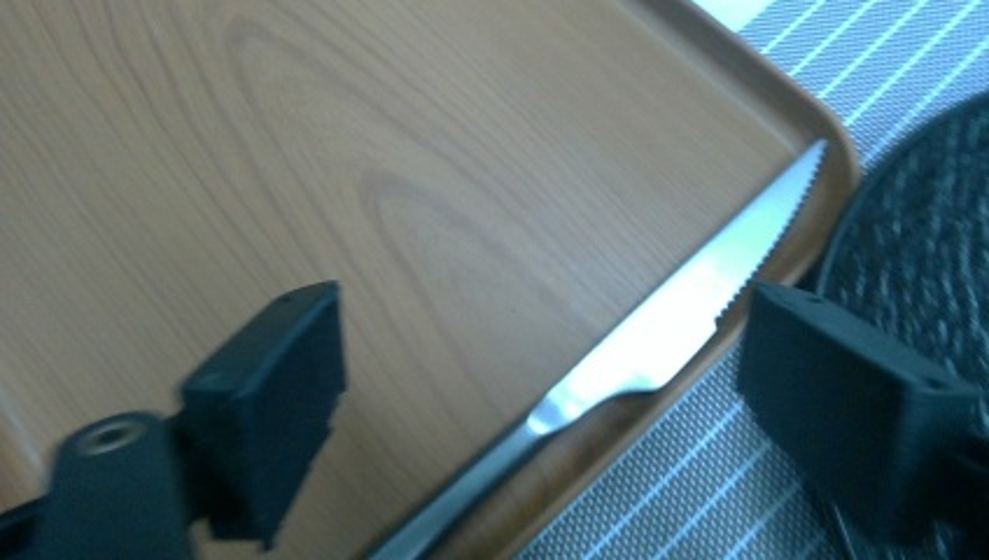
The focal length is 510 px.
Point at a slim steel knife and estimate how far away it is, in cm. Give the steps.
Position in the image: (644, 353)
Edges: (595, 345), (638, 391)
Apparent size = sqrt((638 - 595)**2 + (391 - 345)**2) = 63 px
Physical size ~ 1.8 cm
Distance from the camera = focal length * physical size / apparent size = 510 * 1.8 / 63 = 14.6 cm
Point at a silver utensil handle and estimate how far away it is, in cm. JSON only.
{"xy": [435, 519], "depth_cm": 14.3}
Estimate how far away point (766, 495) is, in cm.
14.5
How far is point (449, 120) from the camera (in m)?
0.178
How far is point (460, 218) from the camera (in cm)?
16.8
